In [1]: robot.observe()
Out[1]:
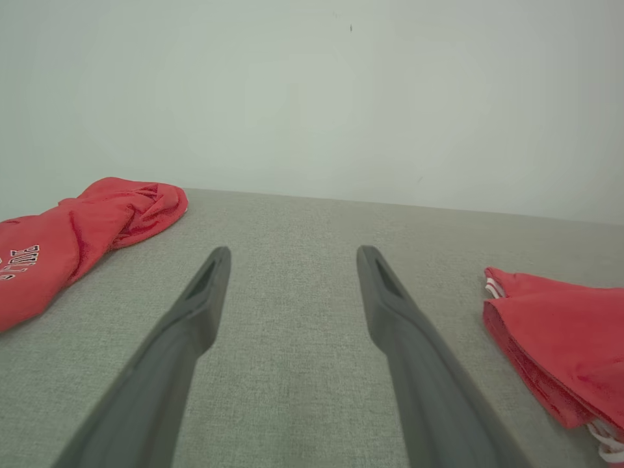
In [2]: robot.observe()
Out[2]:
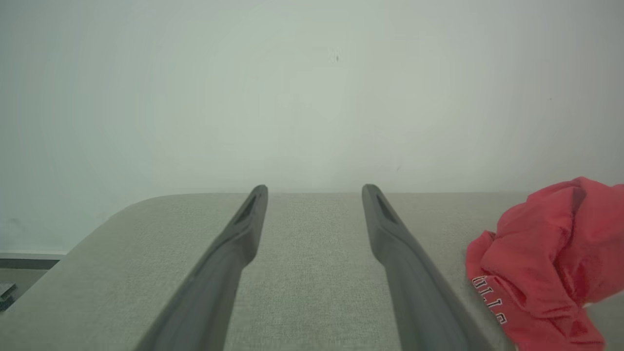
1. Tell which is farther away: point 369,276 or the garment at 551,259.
point 369,276
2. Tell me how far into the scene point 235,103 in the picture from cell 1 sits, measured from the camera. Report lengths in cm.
57.1 centimeters
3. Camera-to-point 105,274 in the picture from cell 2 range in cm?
26.1 centimeters
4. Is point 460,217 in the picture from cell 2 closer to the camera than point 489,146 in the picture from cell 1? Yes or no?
yes
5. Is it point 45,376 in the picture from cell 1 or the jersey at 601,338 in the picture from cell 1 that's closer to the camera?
point 45,376 in the picture from cell 1
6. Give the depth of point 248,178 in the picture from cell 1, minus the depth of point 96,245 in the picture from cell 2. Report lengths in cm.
32.3 centimeters
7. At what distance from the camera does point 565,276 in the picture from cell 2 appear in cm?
18.8 centimeters
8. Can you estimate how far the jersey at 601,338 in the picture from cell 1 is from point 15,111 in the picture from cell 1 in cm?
89.9 centimeters
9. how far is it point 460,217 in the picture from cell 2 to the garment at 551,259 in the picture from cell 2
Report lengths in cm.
19.8 centimeters
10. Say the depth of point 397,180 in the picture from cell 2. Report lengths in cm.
62.3 centimeters
